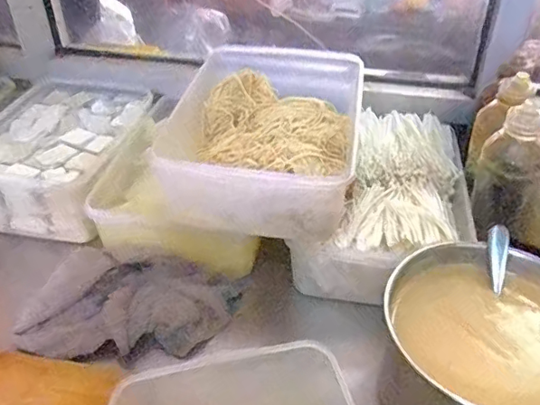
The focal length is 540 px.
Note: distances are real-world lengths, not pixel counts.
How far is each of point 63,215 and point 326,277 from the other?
34.0cm

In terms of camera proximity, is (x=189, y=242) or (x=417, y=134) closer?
(x=189, y=242)

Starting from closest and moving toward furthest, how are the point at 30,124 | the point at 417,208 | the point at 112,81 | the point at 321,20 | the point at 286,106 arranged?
the point at 417,208
the point at 286,106
the point at 30,124
the point at 112,81
the point at 321,20

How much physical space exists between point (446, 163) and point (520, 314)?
0.258 metres

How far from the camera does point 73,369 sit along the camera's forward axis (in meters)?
0.536

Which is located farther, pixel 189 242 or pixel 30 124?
pixel 30 124

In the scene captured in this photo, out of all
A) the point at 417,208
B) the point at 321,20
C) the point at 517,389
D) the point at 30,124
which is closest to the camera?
the point at 517,389

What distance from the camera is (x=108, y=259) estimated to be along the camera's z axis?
2.058ft

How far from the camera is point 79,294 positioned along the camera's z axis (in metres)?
0.609

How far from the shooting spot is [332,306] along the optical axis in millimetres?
632

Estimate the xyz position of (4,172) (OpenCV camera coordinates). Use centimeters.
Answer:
(-33.5, -3.8, 68.1)

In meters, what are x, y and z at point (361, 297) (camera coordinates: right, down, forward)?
(0.107, 0.112, 0.626)

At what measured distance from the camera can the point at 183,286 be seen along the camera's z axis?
0.607m

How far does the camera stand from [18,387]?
1.720ft

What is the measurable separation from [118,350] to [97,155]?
26.8cm

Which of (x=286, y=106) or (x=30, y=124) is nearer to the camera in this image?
(x=286, y=106)

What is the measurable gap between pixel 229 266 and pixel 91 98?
0.384 m

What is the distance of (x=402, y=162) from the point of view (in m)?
0.709

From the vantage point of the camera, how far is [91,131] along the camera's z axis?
74.8 cm

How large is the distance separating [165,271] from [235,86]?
0.269 meters

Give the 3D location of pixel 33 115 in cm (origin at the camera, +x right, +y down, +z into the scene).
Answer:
(-34.5, -12.8, 79.0)

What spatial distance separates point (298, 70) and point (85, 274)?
42.1cm

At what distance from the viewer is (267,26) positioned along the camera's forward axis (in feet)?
5.141
